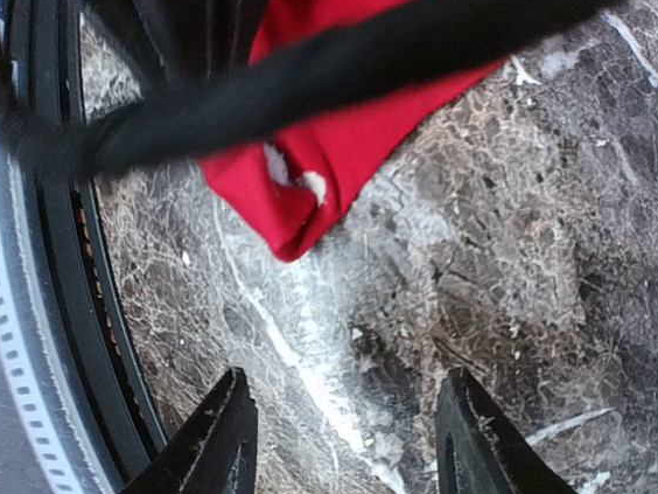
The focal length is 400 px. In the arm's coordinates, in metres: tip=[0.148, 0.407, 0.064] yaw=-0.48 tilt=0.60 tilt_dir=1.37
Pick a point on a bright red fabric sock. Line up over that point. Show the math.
Bright red fabric sock: at (331, 152)
Going straight down, the gripper lands at: (380, 332)
Offset right in the image ~ -0.015 m
Offset up in the image ~ 0.060 m
Image right, in the arm's axes = (cos(yaw), sin(yaw)) = (cos(-0.48), sin(-0.48)) = (0.887, -0.462)
Image up, in the arm's axes = (-sin(yaw), cos(yaw)) = (0.462, 0.887)
Move = offset right * image right + offset up * image up = -0.015 * (0.887, -0.462) + 0.060 * (0.462, 0.887) = (0.014, 0.060) m
Goal = tip + move = (0.148, 0.407) + (0.014, 0.060) = (0.162, 0.467) m
Distance to move = sqrt(0.014**2 + 0.060**2) = 0.062 m
Already lined up (within 0.02 m)? 0.062 >= 0.02, so no
